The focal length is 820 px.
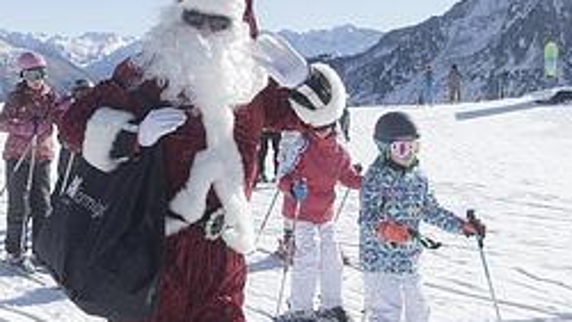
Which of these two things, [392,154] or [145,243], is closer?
[145,243]

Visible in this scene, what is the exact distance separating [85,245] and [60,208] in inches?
10.1

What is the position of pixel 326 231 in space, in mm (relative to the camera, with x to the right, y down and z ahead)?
(320, 593, 6938)

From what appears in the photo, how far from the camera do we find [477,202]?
14.7 metres

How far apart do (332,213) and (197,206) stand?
368cm

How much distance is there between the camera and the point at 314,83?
365 centimetres

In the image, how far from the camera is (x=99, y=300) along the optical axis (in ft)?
10.4

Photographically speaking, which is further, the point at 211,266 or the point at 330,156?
the point at 330,156

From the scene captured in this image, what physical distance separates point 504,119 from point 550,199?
13626mm

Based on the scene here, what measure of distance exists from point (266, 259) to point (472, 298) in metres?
2.44

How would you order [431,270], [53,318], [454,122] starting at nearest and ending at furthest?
[53,318]
[431,270]
[454,122]

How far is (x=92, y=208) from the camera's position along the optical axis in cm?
326

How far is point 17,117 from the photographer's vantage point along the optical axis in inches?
338

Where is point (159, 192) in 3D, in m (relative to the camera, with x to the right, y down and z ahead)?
(-0.52, 0.13, 3.29)

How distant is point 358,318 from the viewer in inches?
287

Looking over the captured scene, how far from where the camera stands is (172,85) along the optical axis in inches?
133

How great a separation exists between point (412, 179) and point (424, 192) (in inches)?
4.6

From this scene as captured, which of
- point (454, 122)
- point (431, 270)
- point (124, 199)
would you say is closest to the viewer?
point (124, 199)

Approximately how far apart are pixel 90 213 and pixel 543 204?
1213cm

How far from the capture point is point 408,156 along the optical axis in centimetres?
531

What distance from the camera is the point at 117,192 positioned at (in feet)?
10.6

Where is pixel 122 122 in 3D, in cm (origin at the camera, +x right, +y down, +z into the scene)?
(-64, -15, 314)

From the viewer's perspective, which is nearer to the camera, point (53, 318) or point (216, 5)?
point (216, 5)
